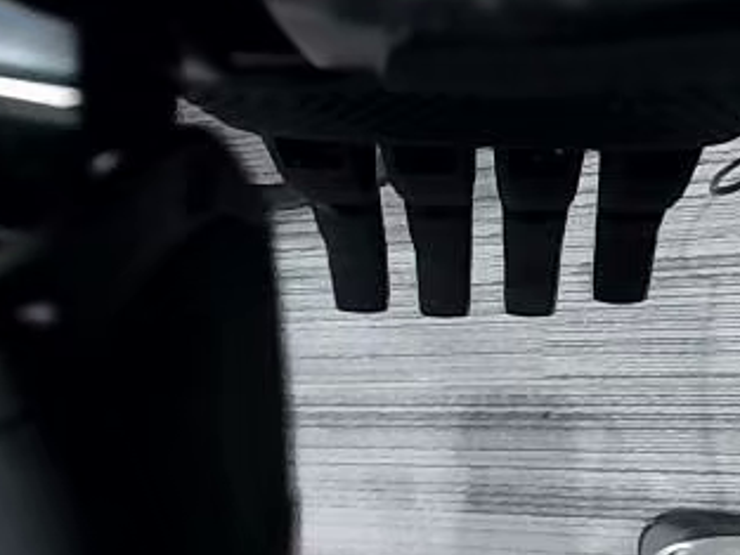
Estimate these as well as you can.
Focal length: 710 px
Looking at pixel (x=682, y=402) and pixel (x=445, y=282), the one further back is pixel (x=682, y=402).
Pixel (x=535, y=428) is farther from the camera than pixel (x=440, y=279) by 50.6 cm.
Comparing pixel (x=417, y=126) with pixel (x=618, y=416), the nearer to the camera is pixel (x=417, y=126).
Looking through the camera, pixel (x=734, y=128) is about 9.6 cm away.
